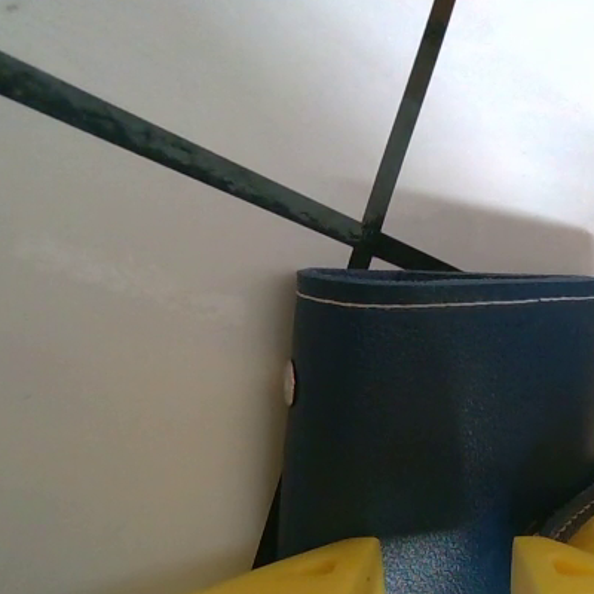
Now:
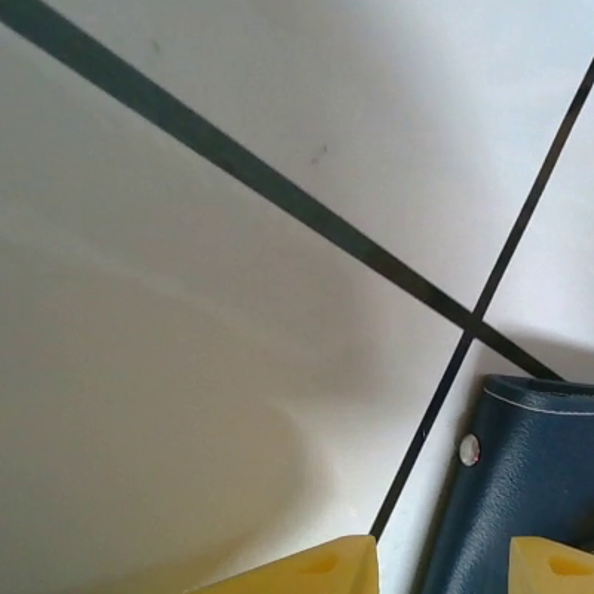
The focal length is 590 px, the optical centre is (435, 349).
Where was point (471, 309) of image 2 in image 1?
[360, 220]
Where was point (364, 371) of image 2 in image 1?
[204, 314]
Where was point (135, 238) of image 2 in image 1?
out of view
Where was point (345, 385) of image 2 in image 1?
[175, 333]
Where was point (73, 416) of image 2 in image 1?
out of view
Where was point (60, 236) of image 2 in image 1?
out of view
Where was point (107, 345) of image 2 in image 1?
out of view
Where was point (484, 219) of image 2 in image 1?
[352, 98]
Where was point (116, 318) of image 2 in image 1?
out of view
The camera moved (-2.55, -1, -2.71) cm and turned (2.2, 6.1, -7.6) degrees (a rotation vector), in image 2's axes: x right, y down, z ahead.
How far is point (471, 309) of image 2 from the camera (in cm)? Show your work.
Same point in image 1: (360, 220)
Lens distortion: small
Without the rotation = (360, 220) rotated by (-2.2, -6.1, 7.6) degrees = (313, 228)
Parallax in x = 313 - 471 = -158 px
Pixels from centre = 313 - 435 = -122 px
Depth = (focal length * move right - pixels from centre * move ahead) / parallax = (590 * (-2.55) - (-122) * (-2.71)) / (-158) = (-1504.5 - 330.62) / (-158) = -1835.12 / (-158) = 11.6 cm
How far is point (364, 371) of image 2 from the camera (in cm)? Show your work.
Same point in image 1: (204, 314)
Lens distortion: small
Without the rotation = (204, 314) rotated by (-2.2, -6.1, 7.6) degrees = (135, 300)
Parallax in x = 135 - 364 = -229 px
Pixels from centre = 135 - 435 = -300 px
Depth = (focal length * move right - pixels from centre * move ahead) / parallax = (590 * (-2.55) - (-300) * (-2.71)) / (-229) = (-1504.5 - 813) / (-229) = -2317.5 / (-229) = 10.1 cm
